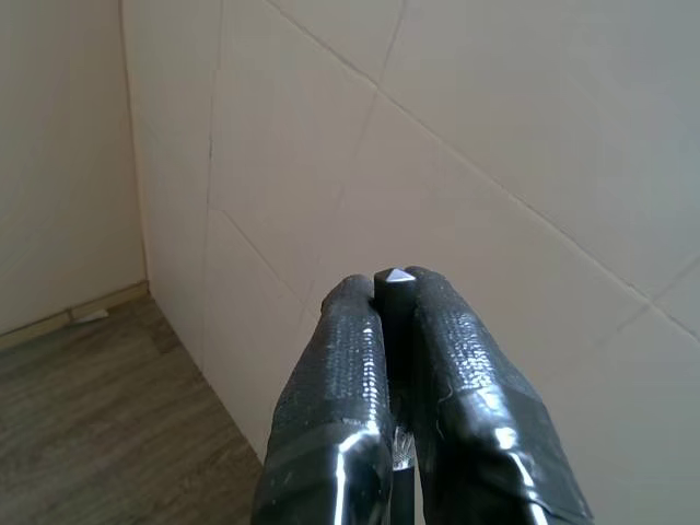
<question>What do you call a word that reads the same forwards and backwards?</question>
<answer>A palindrome</answer>
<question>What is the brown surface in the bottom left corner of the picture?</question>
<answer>It is a floor with a wood-grain look.</answer>
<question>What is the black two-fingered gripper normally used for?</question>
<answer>It is used to grasp and hold objects.</answer>
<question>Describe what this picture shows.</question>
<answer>A black two-fingered gripper is in front of a pale wall with thin lines across it, with a brown wood-look floor at the lower left.</answer>
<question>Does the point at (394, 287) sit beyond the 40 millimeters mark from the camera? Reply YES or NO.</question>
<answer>YES</answer>
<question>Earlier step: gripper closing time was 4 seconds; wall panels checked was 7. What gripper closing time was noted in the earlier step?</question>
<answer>4 seconds</answer>
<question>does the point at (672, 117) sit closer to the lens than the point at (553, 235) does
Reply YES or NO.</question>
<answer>YES</answer>
